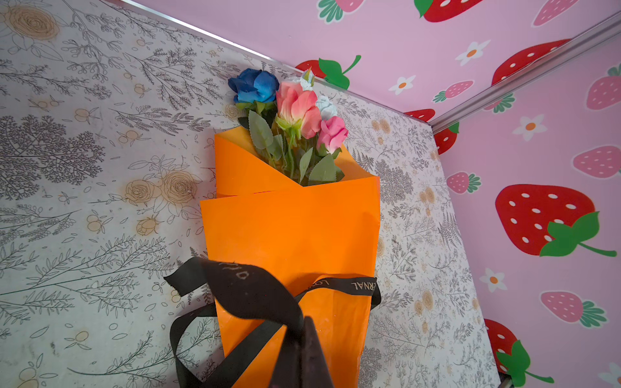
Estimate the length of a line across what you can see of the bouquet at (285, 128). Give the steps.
Actual size ~ 14.5 cm
Opposite edges: (254, 147), (331, 102)
Size in the image = sqrt((331 - 254)**2 + (147 - 102)**2) = 89 px
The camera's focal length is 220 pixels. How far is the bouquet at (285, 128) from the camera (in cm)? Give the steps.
Distance from the camera = focal length * actual size / size in the image = 220 * 14.5 / 89 = 35.8 cm
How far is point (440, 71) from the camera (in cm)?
53.8
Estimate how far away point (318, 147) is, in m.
0.349
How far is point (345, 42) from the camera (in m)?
0.429
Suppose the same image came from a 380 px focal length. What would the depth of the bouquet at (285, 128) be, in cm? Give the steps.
Distance from the camera = focal length * actual size / size in the image = 380 * 14.5 / 89 = 61.9 cm
